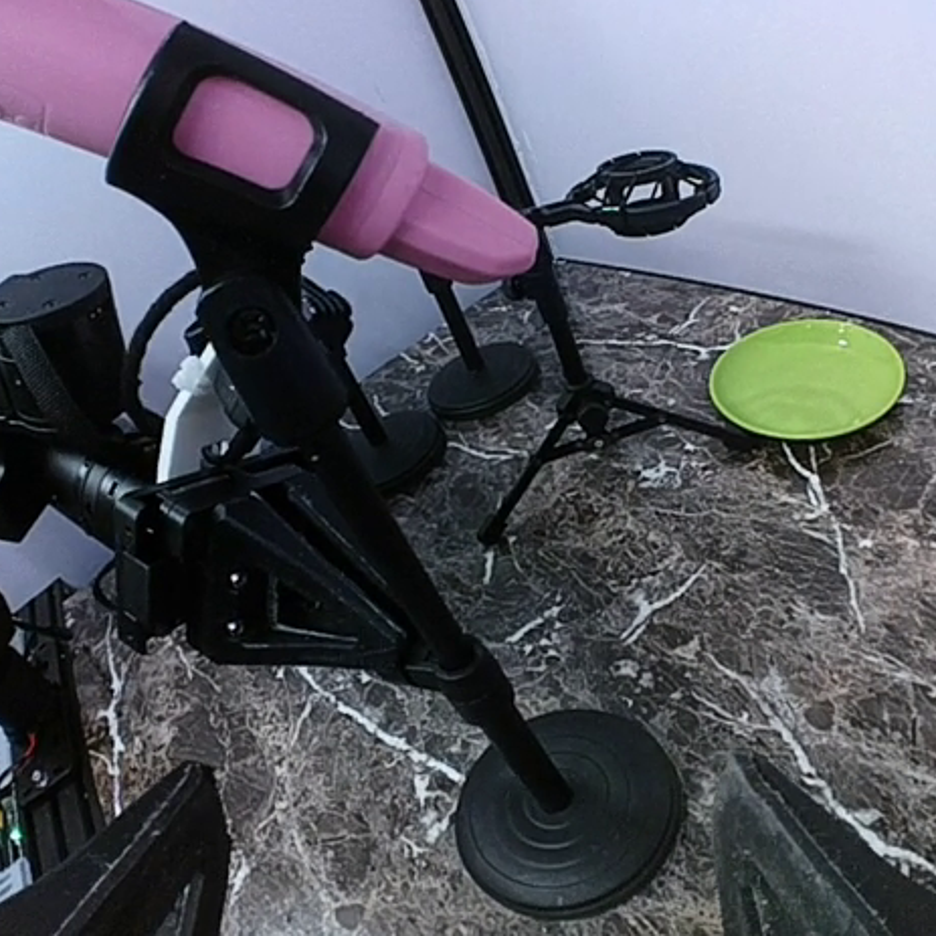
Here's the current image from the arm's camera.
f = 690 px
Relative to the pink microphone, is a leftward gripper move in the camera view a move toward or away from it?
toward
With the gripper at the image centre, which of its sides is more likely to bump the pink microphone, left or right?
left
